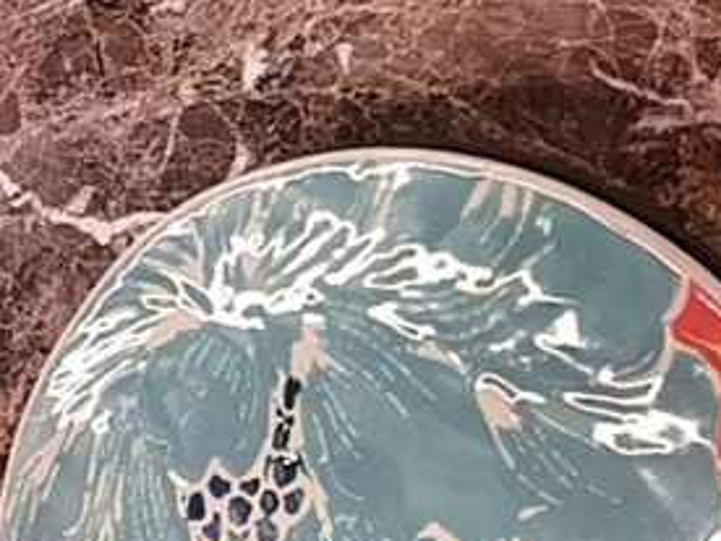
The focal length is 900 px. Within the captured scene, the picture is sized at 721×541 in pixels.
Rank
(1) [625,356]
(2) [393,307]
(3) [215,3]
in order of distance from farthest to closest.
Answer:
(3) [215,3], (2) [393,307], (1) [625,356]

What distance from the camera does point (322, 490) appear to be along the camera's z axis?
0.19 meters

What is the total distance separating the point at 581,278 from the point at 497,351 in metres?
0.02

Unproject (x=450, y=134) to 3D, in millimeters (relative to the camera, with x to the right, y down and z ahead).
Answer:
(22, -33, 215)

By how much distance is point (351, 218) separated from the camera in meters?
0.19

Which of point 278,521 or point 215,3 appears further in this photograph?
point 215,3

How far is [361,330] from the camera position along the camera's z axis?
19.0cm

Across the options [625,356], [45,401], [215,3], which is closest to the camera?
[625,356]

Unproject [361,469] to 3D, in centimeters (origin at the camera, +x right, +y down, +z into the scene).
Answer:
(0.0, 4.2, 18.8)

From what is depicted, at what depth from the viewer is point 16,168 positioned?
0.986 ft

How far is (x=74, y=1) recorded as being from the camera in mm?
302

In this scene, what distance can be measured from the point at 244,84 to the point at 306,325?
87 mm

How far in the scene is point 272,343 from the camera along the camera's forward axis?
202 mm

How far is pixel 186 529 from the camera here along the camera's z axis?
21.0 centimetres

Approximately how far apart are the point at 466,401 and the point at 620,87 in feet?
0.26

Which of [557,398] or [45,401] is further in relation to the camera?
[45,401]

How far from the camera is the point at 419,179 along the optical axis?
0.18 metres

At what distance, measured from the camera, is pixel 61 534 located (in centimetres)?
22.2

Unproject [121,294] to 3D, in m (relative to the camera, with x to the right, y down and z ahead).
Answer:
(-0.058, 0.006, 0.214)

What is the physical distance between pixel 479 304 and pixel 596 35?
7.4 cm

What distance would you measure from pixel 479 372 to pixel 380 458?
2.9 cm

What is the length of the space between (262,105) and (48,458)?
11.2 centimetres

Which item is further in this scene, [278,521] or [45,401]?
[45,401]
